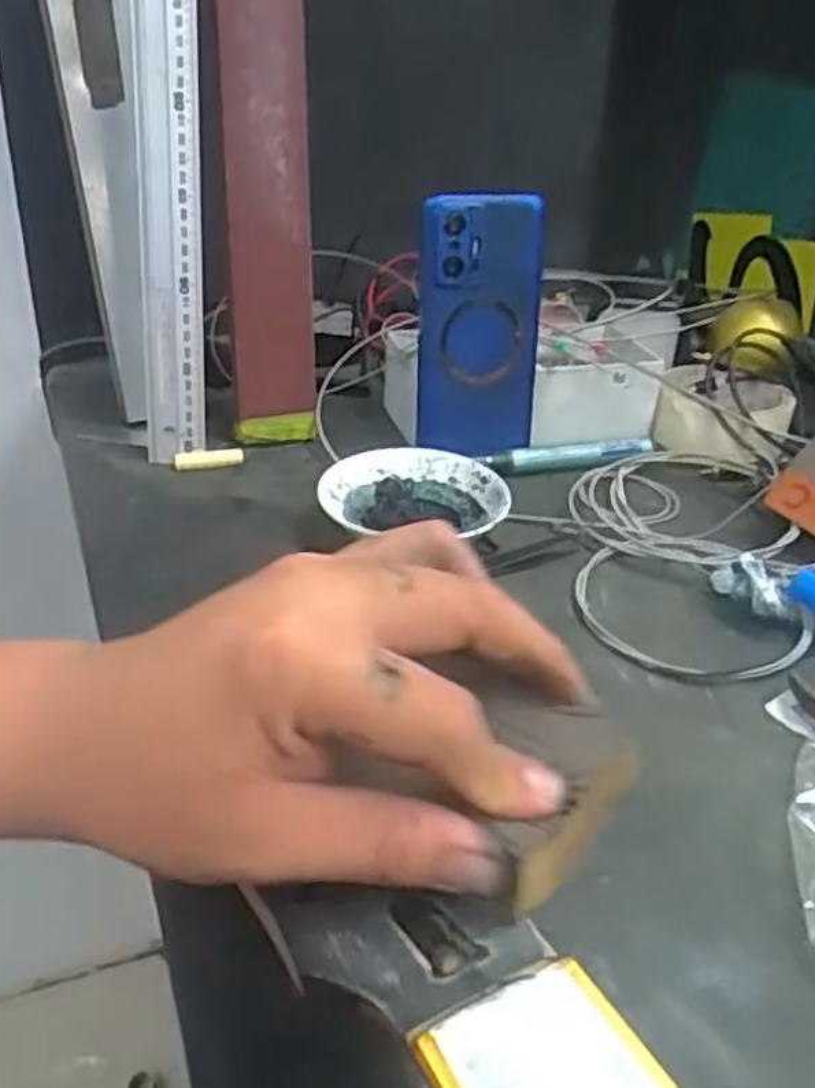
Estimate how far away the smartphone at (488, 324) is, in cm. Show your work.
Edge pixels: (483, 193), (476, 457)
Actual span parallel to the image plane ≈ 16.5 cm
Apparent span = √((483 - 476)² + (457 - 193)²) = 264 px
Focal length ≈ 890 px
Depth = focal length · actual span / apparent span = 890 · 16.5 / 264 = 55.6 cm
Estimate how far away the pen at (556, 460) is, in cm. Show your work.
Edge pixels: (483, 463), (652, 450)
Actual span parallel to the image plane ≈ 11.1 cm
Apparent span = √((652 - 483)² + (463 - 450)²) = 169 px
Depth = focal length · actual span / apparent span = 890 · 11.1 / 169 = 58.5 cm
